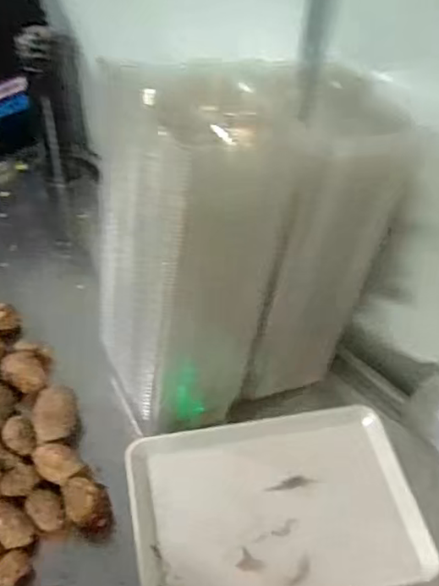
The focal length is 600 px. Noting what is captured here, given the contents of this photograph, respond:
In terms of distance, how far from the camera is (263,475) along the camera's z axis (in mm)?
610

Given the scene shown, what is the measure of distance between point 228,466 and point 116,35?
2.208ft

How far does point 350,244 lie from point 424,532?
0.985 feet

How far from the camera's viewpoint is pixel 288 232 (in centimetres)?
60.6

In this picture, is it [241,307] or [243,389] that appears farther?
[243,389]

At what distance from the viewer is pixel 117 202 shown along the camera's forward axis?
62.0 cm

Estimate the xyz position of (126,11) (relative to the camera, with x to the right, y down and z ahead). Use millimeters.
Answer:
(-132, -386, 942)

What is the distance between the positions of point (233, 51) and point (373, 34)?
11.29 inches

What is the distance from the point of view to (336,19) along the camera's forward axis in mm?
651

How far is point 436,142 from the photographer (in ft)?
2.102

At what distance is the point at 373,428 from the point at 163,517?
246 millimetres

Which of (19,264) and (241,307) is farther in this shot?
(19,264)

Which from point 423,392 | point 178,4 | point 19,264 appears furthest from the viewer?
point 19,264

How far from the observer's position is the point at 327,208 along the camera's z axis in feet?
1.934

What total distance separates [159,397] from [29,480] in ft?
0.589

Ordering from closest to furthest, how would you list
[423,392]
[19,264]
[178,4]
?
[423,392] < [178,4] < [19,264]

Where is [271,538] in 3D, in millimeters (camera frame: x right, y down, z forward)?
(52, 244, 566)

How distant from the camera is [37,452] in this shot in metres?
0.682

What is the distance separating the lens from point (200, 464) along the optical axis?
0.614 m

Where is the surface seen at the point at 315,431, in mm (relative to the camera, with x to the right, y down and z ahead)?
(104, 152, 638)

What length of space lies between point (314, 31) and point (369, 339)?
366mm

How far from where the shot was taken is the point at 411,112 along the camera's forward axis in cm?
64.3
